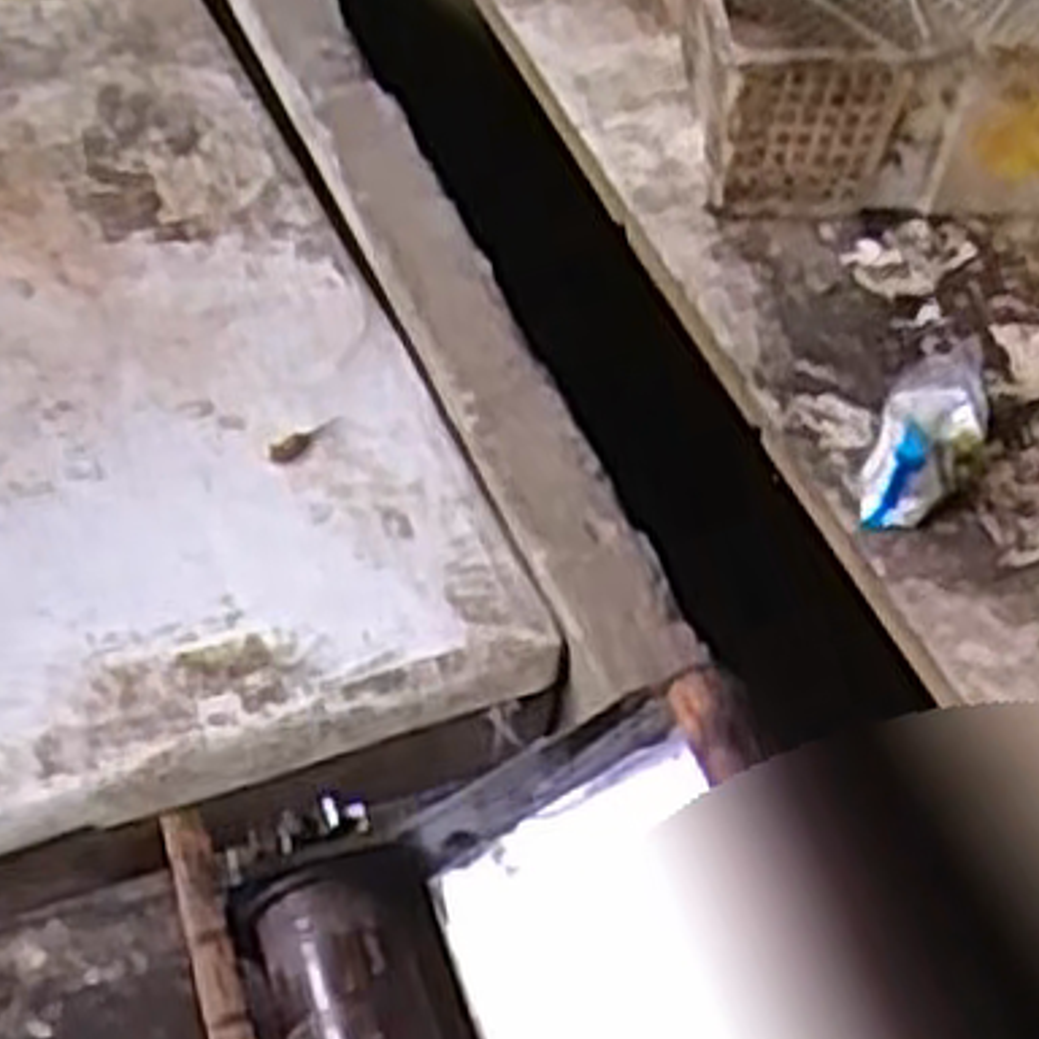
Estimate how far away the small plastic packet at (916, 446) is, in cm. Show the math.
Edge pixels: (965, 340), (900, 530)
True size ~ 12.3 cm
Size in the image = sqrt((965 - 900)**2 + (530 - 340)**2) = 201 px
Focal length ~ 1880 px
Distance from the camera = focal length * true size / size in the image = 1880 * 12.3 / 201 = 115.0 cm
